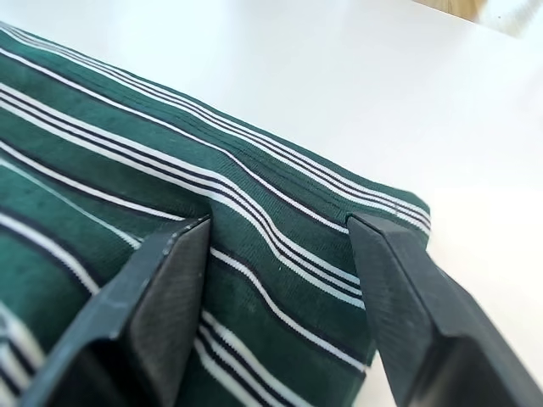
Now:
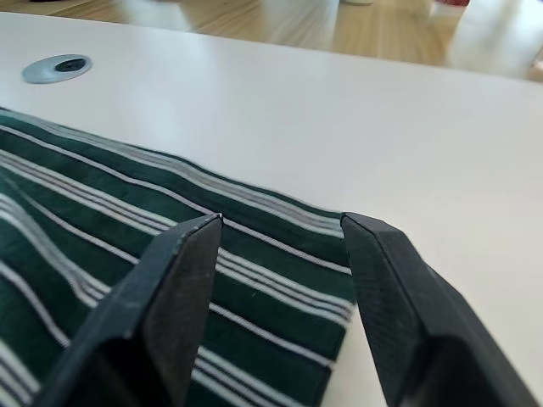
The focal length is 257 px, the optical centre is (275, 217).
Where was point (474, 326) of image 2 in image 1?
on the gripper
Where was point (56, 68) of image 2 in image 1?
out of view
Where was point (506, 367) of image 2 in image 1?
on the gripper
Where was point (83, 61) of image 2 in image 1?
out of view
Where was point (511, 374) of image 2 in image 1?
on the gripper
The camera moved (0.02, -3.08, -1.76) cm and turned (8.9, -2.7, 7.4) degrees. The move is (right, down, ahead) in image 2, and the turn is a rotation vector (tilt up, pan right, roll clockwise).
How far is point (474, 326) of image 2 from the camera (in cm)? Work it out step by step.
Match in image 1: it moves with the camera, so can't triangulate
Depth by eye ≈ 5.4 cm
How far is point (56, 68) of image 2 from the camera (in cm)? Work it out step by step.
Match in image 1: out of view, so can't triangulate
Depth by eye ≈ 25.1 cm
